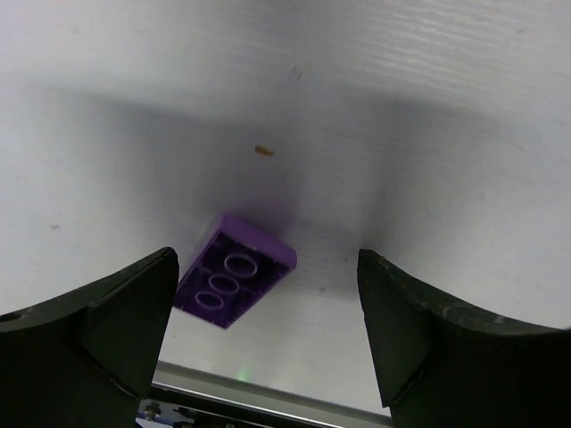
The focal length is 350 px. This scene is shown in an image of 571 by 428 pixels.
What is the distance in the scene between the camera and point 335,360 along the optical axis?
22.2cm

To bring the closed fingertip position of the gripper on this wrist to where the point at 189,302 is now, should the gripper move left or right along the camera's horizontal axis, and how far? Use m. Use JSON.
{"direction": "left", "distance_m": 0.035}

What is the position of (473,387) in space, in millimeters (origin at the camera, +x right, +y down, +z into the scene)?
(34, 30, 60)

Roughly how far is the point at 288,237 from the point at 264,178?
0.032 meters

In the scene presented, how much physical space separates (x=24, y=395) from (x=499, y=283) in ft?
0.545

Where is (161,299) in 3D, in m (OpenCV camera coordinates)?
(-0.043, 0.030, 0.128)

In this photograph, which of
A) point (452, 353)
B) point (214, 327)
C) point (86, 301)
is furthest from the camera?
point (214, 327)

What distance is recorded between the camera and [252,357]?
0.785 ft

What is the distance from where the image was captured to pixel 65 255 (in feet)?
0.628

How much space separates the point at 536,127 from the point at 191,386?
28.8 cm

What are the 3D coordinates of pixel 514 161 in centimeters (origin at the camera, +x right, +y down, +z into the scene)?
(7.5, -1.8, 11.1)

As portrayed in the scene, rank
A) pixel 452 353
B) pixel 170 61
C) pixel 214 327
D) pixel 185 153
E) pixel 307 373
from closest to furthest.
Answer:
pixel 452 353 → pixel 170 61 → pixel 185 153 → pixel 214 327 → pixel 307 373

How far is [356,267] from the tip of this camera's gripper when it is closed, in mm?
42

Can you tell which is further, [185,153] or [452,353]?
[185,153]

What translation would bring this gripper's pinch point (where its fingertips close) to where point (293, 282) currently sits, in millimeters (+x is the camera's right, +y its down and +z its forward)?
(12, 15, 24)

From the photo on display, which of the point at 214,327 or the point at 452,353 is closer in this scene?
the point at 452,353

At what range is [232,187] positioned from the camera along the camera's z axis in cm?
13.8

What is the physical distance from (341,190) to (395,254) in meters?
0.041

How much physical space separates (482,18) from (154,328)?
134 millimetres

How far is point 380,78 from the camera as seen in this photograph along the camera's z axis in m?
0.101

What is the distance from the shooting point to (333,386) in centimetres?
25.0

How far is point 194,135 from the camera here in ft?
0.407

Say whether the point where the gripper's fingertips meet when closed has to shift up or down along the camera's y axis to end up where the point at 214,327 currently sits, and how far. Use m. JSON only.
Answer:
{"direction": "down", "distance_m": 0.052}

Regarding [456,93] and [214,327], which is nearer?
[456,93]

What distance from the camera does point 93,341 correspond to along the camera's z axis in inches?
3.26

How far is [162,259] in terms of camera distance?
130 mm
